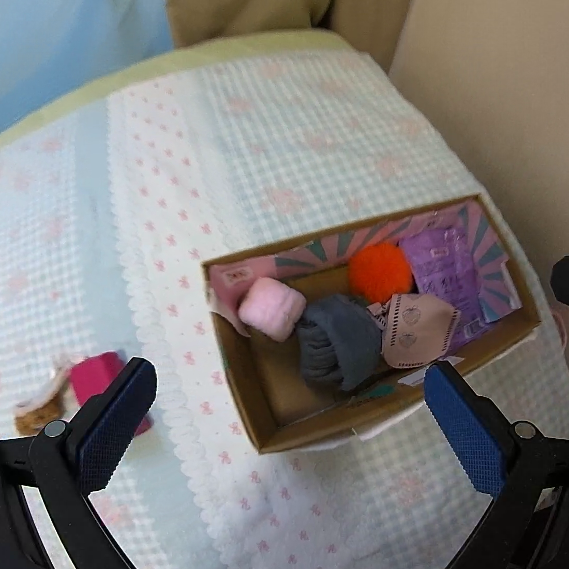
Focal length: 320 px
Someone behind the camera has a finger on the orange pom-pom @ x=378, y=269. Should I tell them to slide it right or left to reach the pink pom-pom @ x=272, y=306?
left
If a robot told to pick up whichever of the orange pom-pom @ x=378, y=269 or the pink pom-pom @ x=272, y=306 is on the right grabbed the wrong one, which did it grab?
the pink pom-pom
